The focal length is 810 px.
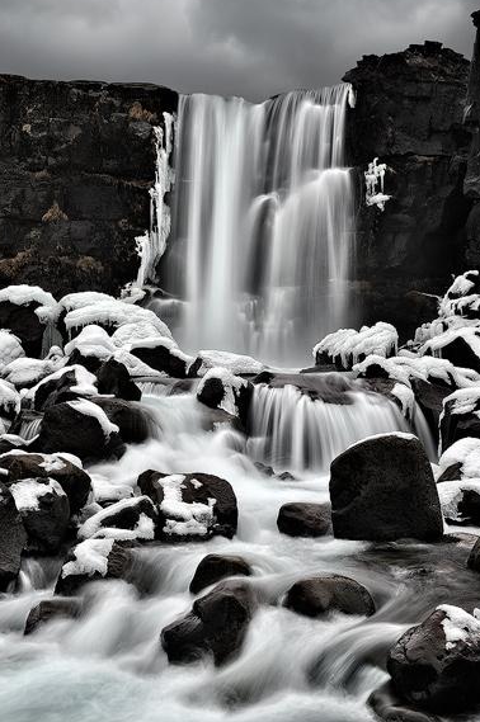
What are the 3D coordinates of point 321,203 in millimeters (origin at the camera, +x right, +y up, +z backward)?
(2617, 5009, -26289)

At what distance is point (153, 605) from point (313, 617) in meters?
1.66

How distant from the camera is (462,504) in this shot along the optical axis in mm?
10302

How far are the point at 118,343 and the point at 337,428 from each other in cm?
685

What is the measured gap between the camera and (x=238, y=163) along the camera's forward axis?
2707 cm

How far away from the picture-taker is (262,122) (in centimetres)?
2712

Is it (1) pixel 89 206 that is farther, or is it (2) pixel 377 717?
(1) pixel 89 206

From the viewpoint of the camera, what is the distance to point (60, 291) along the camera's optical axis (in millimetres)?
27750

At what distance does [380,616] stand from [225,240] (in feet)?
68.5

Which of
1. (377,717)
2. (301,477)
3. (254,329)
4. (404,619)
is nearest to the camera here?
(377,717)

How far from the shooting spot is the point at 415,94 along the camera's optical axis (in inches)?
1032

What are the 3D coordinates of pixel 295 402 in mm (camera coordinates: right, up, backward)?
(1056, -804, -15511)

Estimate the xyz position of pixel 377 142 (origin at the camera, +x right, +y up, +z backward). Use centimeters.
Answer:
(438, 693, -2629)

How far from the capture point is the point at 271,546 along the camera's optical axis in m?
9.69

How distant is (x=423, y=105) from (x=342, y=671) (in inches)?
917

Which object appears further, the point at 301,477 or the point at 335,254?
the point at 335,254

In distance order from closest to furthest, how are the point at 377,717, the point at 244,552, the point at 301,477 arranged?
the point at 377,717, the point at 244,552, the point at 301,477

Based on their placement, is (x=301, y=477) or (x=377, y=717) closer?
(x=377, y=717)

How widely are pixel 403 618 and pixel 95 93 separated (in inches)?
928

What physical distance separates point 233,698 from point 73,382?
980 cm

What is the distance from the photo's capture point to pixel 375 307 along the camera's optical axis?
2680 cm

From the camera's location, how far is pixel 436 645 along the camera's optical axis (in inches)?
210

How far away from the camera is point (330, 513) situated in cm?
1008
